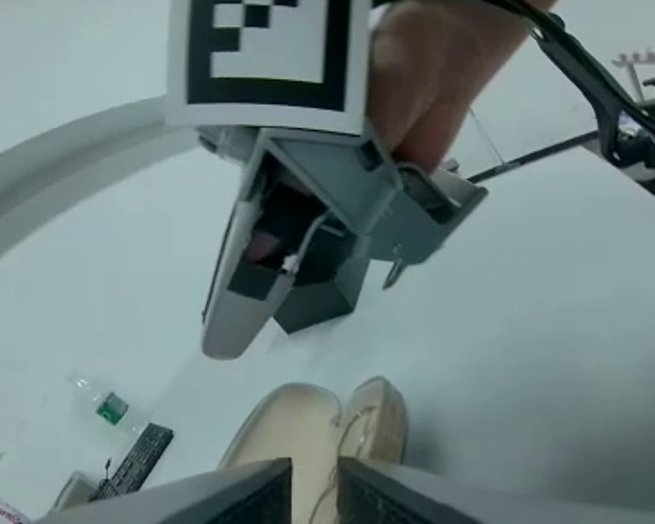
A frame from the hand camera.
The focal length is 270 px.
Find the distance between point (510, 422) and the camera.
14.4 centimeters
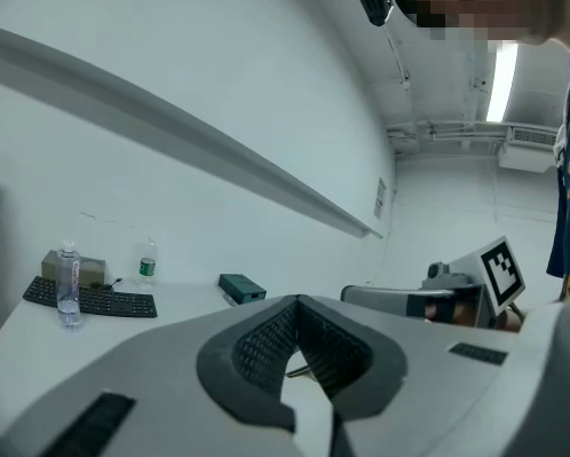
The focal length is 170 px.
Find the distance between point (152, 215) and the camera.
65.6 centimeters
